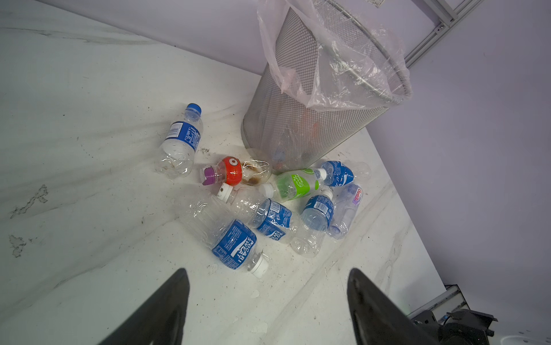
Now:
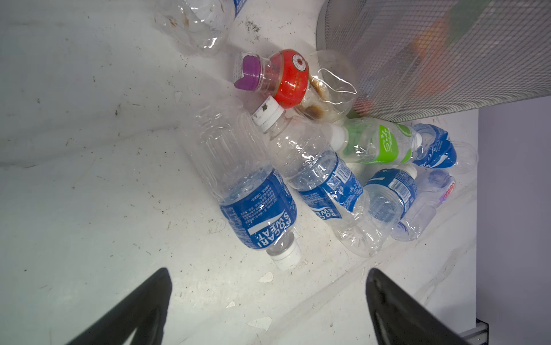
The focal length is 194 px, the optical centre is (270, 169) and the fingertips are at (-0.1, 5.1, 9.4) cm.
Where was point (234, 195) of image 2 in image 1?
[218, 238]
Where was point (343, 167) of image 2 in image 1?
[274, 204]
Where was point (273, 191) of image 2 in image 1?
[238, 228]
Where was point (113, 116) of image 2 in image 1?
[141, 224]
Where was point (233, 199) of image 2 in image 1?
[218, 241]
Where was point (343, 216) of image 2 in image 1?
[286, 232]
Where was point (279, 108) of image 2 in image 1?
[229, 187]
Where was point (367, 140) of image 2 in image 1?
[287, 185]
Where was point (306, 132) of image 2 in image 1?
[248, 193]
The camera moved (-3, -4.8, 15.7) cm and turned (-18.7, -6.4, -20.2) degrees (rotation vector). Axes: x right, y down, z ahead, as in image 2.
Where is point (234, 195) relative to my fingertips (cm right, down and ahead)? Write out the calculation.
Same point in image 1: (218, 238)
Lens distortion: small, but non-square pixels can throw off triangulation
Depth: about 16.1 cm
Right of the camera: about -3.0 cm
Down from the camera: about 2.0 cm
Offset = (right, down, depth) - fingertips = (-3.0, 2.0, 16.1) - (-0.1, 5.1, 9.4) = (-2.9, -3.1, 6.7) cm
Between the fingers? no
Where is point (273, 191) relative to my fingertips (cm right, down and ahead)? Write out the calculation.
Same point in image 1: (238, 228)
Lens distortion: small, but non-square pixels can throw off triangulation
Depth: about 16.8 cm
Right of the camera = (x - centre x) * depth / focal length = (273 - 270) * 16.8 / 194 = 0.3 cm
Down from the camera = (y - centre y) * depth / focal length = (191 - 169) * 16.8 / 194 = 1.9 cm
Offset = (right, down, depth) - fingertips = (0.3, 1.9, 16.8) - (-0.1, 5.1, 9.4) = (0.4, -3.2, 7.4) cm
Between the fingers? no
